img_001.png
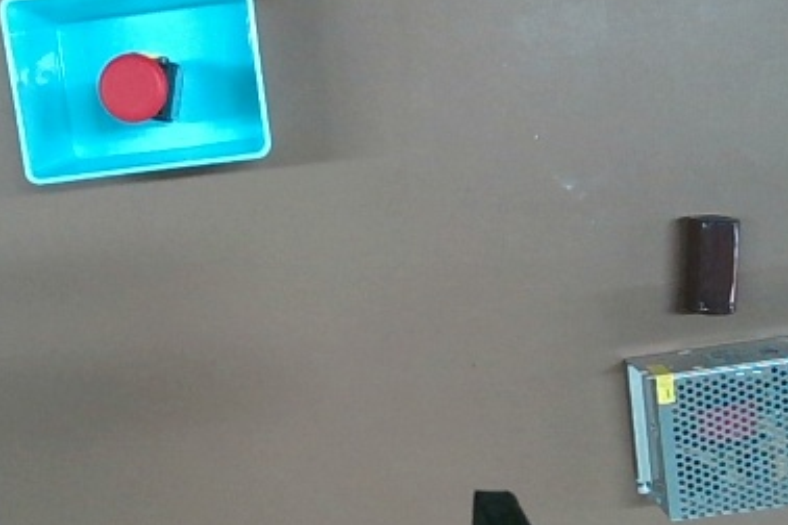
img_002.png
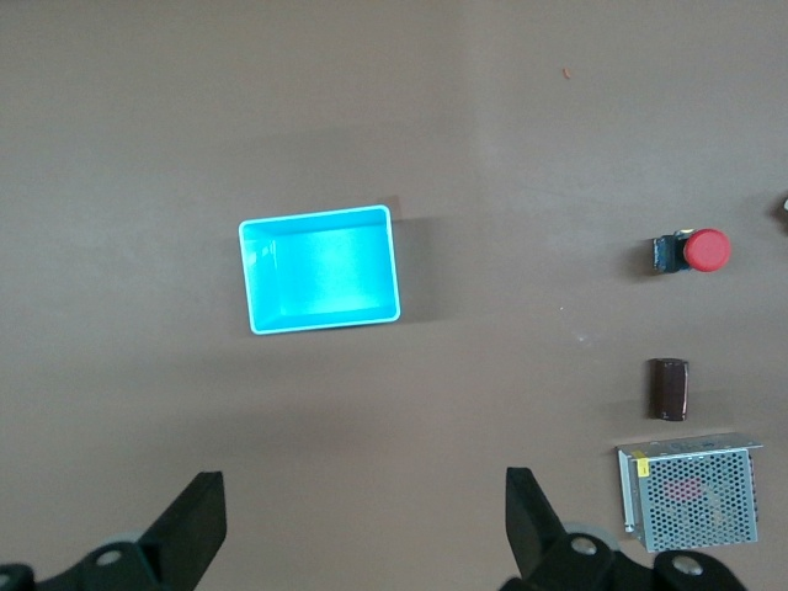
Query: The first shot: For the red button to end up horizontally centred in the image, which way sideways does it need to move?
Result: right
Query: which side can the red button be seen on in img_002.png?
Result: right
